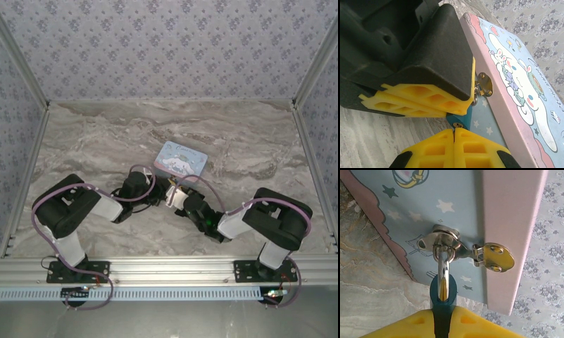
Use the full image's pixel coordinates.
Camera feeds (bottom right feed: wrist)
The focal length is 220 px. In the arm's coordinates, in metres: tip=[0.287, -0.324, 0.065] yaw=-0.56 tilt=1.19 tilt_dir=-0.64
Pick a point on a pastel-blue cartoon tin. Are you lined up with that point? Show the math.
Pastel-blue cartoon tin: at (424, 170)
Where the gripper would land, going straight down: (348, 291)
Error right in the image ≈ 0.002 m
Error up in the image ≈ 0.061 m
Image right, in the arm's axes = (cos(yaw), sin(yaw)) = (cos(-0.56), sin(-0.56)) = (0.847, -0.531)
Image up, in the arm's axes = (-sin(yaw), cos(yaw)) = (0.531, 0.847)
Move = error right × image right + error up × image up = 0.002 × (0.847, -0.531) + 0.061 × (0.531, 0.847) = (0.034, 0.051) m
New position = tip + move = (0.287, -0.324) + (0.034, 0.051) = (0.321, -0.273) m
Length of the move = √(0.034² + 0.051²) = 0.061 m
Lined up (within 0.02 m)? 0.061 ≥ 0.02, so no
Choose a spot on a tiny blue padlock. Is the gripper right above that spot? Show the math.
Tiny blue padlock: at (442, 294)
Where the gripper would land, going straight down: (348, 291)
Error right in the image ≈ 0.001 m
Error up in the image ≈ 0.015 m
Image right, in the arm's axes = (cos(yaw), sin(yaw)) = (cos(-0.56), sin(-0.56)) = (0.847, -0.531)
Image up, in the arm's axes = (-sin(yaw), cos(yaw)) = (0.531, 0.847)
Move = error right × image right + error up × image up = 0.001 × (0.847, -0.531) + 0.015 × (0.531, 0.847) = (0.009, 0.012) m
New position = tip + move = (0.287, -0.324) + (0.009, 0.012) = (0.296, -0.312) m
Length of the move = √(0.009² + 0.012²) = 0.015 m
Lined up (within 0.02 m)? 0.015 < 0.02, so yes
